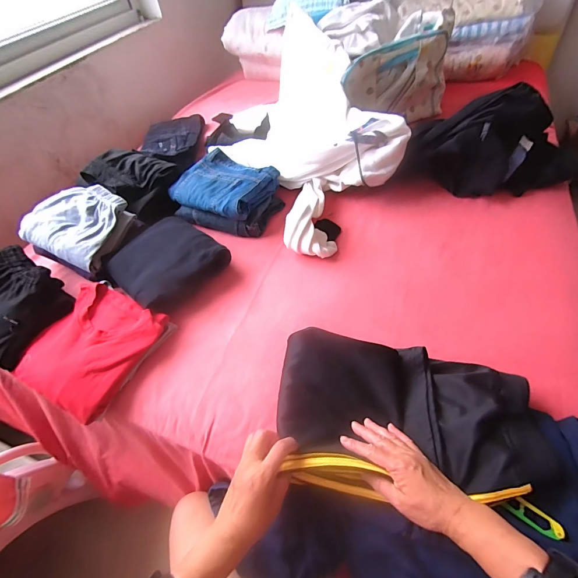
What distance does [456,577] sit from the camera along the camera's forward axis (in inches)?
15.86

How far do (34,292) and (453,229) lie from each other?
92.0 centimetres

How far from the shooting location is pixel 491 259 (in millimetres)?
707

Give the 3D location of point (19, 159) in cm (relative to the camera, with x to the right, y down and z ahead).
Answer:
(-80.7, -38.7, 97.4)

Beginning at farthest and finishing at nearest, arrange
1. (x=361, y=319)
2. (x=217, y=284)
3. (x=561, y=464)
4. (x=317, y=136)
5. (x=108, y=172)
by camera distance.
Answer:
(x=317, y=136) > (x=108, y=172) > (x=217, y=284) > (x=361, y=319) > (x=561, y=464)

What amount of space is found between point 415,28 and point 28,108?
1.197m

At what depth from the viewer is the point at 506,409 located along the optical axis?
454mm

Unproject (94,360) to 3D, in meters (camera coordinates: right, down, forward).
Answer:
(-0.353, 0.130, 0.590)

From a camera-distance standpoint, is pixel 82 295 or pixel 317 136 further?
pixel 317 136

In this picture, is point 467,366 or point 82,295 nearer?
point 467,366

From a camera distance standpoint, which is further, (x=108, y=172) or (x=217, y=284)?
(x=108, y=172)

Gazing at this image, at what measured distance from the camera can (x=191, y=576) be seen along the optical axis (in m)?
0.342

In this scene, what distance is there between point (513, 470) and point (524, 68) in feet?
5.218

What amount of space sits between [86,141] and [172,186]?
55.5 cm

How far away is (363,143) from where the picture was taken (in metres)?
0.776

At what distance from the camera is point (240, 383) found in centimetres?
58.3

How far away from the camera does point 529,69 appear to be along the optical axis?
130.1 cm

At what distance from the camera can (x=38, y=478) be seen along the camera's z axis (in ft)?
2.322

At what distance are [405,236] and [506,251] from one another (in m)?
0.213

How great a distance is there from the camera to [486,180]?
0.804 m

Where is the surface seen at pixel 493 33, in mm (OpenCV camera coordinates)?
(771, -962, 1225)

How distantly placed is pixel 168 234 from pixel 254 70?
1094 mm

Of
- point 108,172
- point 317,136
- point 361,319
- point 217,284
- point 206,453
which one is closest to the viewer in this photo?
point 206,453
